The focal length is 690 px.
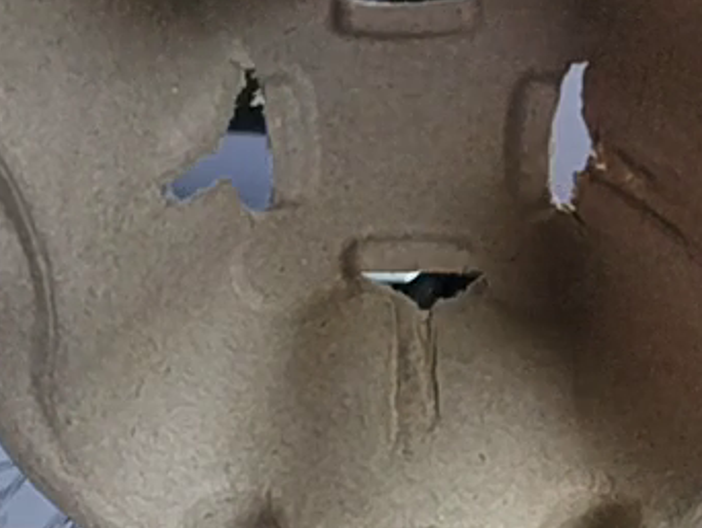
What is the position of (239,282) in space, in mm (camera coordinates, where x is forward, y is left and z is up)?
(103, 17, -3)

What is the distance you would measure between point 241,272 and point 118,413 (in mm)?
30

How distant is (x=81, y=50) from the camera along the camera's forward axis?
0.07m

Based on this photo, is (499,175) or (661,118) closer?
(661,118)

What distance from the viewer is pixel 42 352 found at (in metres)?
0.07

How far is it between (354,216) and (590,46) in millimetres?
43

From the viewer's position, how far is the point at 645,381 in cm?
8.7

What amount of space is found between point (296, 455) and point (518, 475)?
0.03m

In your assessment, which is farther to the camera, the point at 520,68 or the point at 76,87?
the point at 520,68

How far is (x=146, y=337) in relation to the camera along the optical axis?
0.09 meters

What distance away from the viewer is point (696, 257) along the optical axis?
0.07m

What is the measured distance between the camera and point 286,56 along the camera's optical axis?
94mm

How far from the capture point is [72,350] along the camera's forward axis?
7.5 centimetres

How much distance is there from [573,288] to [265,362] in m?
0.05

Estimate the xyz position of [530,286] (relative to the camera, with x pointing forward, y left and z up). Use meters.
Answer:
(0.105, -0.028, -0.004)

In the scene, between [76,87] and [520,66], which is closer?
[76,87]

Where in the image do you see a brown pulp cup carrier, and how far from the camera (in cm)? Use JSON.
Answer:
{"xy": [419, 136], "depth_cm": 9.8}

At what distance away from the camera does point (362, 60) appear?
0.09 meters
